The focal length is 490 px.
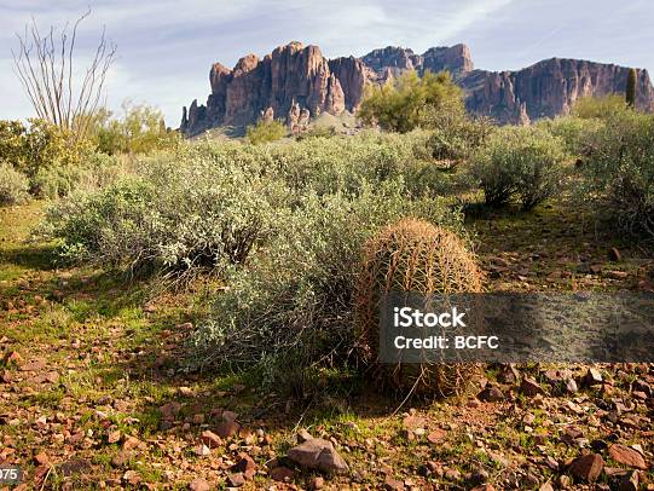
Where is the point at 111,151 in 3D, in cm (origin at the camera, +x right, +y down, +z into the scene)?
(-1216, -529, 2748)

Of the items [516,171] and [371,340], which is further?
[516,171]

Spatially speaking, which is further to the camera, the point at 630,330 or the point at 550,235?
the point at 550,235

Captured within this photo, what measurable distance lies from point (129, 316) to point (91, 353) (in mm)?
1029

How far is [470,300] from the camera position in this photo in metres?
3.96

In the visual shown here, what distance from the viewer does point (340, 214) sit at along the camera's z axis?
542cm

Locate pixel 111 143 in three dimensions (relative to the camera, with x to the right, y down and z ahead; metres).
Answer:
(-12.36, -5.87, 27.94)

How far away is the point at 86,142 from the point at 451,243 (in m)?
19.5

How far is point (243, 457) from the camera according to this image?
3.49 meters

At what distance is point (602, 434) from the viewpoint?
11.9 ft

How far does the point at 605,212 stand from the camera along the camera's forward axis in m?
7.97

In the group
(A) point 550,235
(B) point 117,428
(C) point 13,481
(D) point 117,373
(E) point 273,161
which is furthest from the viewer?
(E) point 273,161

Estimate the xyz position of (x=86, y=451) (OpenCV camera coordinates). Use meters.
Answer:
(-1.79, 1.53, 3.61)

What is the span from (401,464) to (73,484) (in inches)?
87.5

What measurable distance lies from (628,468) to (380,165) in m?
8.71

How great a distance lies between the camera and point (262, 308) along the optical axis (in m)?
5.02

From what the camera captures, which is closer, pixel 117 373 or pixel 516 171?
pixel 117 373

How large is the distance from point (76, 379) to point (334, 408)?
2.59 m

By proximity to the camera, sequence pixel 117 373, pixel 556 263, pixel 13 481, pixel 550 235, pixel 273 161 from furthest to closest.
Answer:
pixel 273 161 → pixel 550 235 → pixel 556 263 → pixel 117 373 → pixel 13 481

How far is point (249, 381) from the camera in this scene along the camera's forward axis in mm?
4703

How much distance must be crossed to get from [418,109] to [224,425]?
32.6 metres

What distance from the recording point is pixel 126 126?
29.0 meters

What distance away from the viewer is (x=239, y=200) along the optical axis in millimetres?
7465
